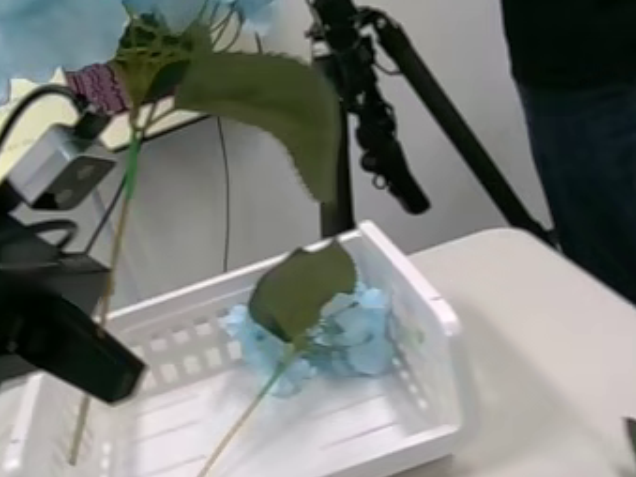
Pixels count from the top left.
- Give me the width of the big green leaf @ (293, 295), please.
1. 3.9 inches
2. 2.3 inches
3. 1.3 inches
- 2.
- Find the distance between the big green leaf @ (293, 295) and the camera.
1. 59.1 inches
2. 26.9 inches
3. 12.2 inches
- 2.
